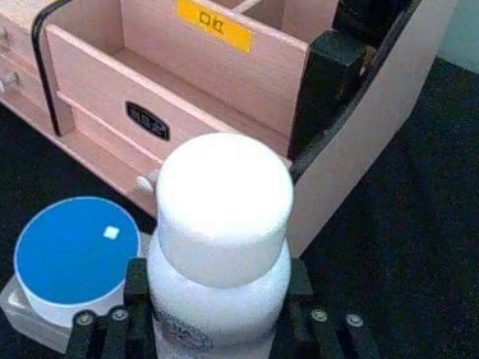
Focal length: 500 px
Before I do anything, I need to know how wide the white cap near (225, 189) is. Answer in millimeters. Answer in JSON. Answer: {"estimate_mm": 31}
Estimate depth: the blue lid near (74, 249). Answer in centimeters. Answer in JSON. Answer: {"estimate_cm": 21.6}
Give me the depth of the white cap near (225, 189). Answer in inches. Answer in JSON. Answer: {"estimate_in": 4.7}
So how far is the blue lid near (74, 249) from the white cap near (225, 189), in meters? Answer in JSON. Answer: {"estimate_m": 0.121}
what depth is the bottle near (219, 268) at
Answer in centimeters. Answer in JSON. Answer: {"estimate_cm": 12.1}
